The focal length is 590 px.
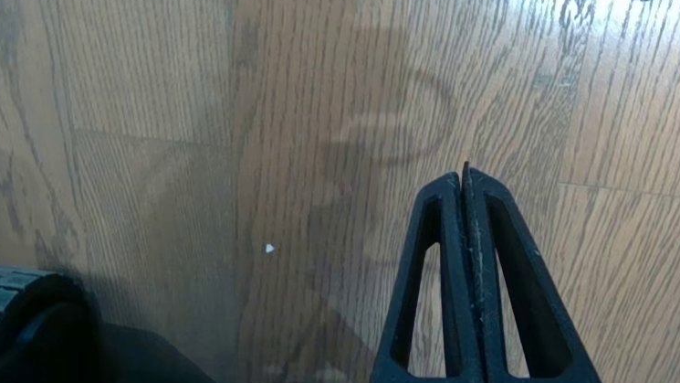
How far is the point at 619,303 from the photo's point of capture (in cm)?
46.4

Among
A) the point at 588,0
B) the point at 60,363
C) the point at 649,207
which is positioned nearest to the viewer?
the point at 588,0

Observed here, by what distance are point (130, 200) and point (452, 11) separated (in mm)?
301

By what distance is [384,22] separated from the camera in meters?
0.424

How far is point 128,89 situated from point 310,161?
0.490 feet

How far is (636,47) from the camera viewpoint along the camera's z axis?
39.7cm

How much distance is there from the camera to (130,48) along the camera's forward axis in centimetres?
46.4

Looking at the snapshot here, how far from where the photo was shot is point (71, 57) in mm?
474

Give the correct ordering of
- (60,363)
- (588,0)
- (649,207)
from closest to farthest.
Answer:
(588,0) → (649,207) → (60,363)

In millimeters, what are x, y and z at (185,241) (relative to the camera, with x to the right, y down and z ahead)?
(-128, 42, 513)

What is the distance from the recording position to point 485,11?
0.408m

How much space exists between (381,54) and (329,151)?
85 mm

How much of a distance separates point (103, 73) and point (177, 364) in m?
0.265

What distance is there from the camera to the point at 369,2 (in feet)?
1.382

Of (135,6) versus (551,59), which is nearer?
(551,59)

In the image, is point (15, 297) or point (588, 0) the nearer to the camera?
point (588, 0)

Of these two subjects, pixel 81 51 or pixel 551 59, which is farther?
pixel 81 51

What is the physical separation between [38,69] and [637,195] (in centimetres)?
47.3

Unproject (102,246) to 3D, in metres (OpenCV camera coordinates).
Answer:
(-0.201, 0.047, 0.528)

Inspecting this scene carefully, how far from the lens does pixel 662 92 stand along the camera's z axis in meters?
0.403

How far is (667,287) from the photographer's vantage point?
448mm

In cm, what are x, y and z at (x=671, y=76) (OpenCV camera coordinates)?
(23.9, -8.4, 39.8)
